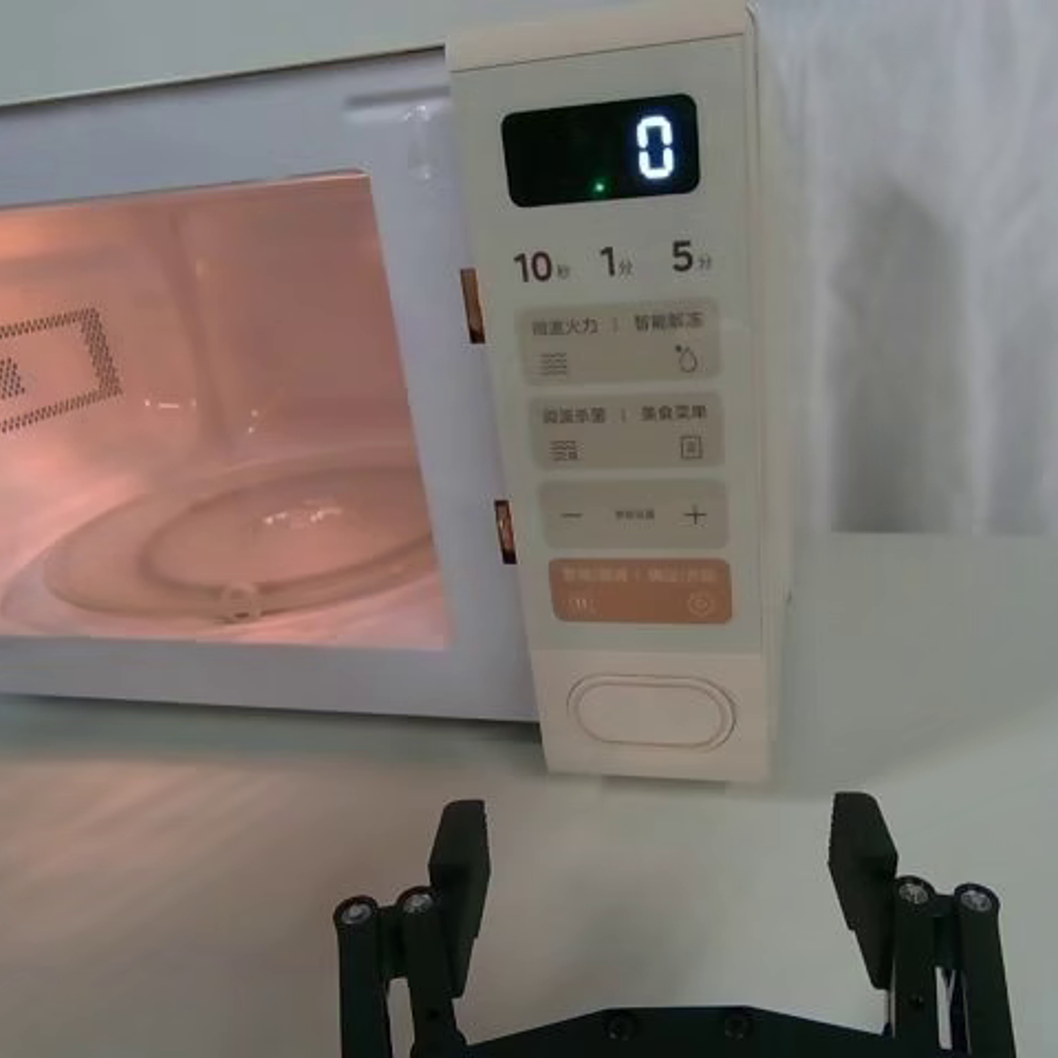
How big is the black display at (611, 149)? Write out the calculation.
Actual size ≈ 5.1 cm
Edge pixels: (506, 159), (697, 142)
Size in pixels = √((697 − 506)² + (159 − 142)²) = 192 px
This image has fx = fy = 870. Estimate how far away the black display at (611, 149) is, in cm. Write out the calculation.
Depth = focal length × actual size ÷ size in pixels = 870 × 5.1 ÷ 192 = 23.1 cm
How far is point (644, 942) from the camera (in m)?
0.26
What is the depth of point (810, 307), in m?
0.56
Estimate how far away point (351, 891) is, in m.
0.29
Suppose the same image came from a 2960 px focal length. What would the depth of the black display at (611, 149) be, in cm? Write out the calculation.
Depth = focal length × actual size ÷ size in pixels = 2960 × 5.1 ÷ 192 = 78.6 cm
